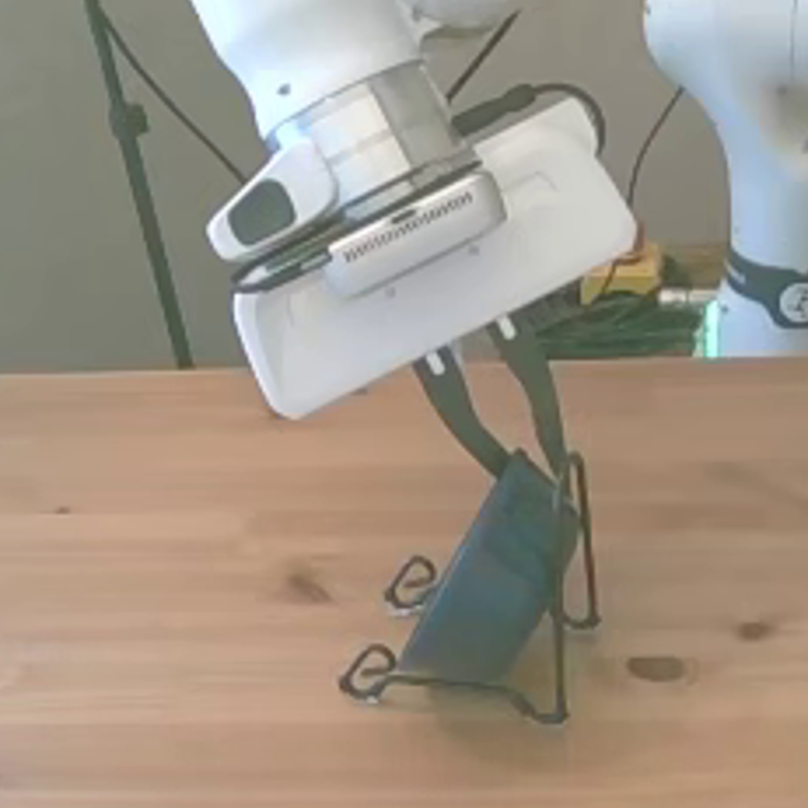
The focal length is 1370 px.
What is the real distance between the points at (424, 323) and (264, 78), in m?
0.133
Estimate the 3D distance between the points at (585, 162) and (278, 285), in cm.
15.8
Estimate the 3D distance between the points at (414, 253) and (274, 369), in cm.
8.7
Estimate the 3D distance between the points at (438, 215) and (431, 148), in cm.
3.5
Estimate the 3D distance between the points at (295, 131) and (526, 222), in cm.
11.5
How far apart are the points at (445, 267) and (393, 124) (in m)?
0.073
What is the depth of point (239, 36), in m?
0.618
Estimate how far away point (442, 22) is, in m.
0.665
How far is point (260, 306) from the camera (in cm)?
65.0
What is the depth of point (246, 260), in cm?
64.0
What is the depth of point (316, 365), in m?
0.660
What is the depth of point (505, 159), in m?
0.655
